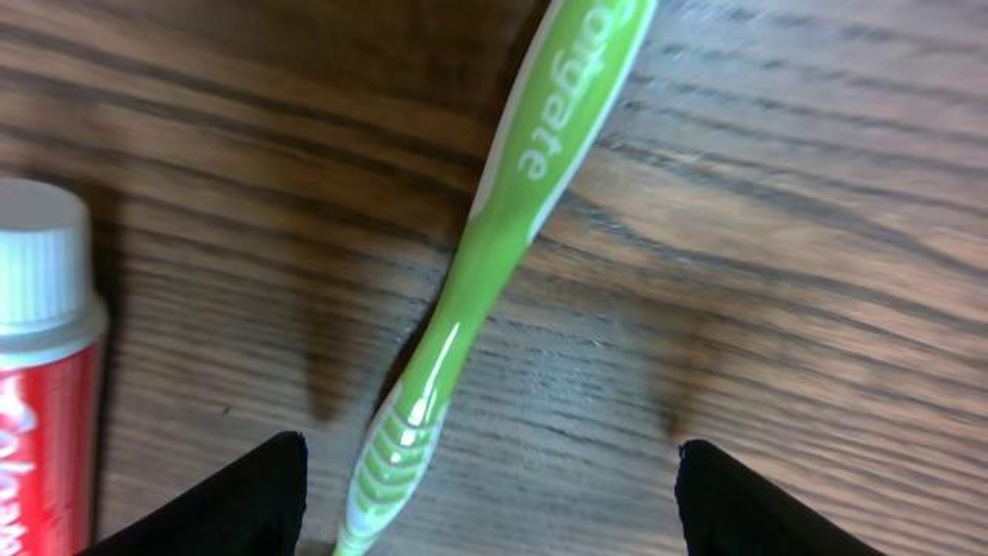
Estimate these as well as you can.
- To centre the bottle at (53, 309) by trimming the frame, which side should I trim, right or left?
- Right
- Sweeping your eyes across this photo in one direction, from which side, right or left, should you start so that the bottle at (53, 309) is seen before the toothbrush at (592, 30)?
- Left
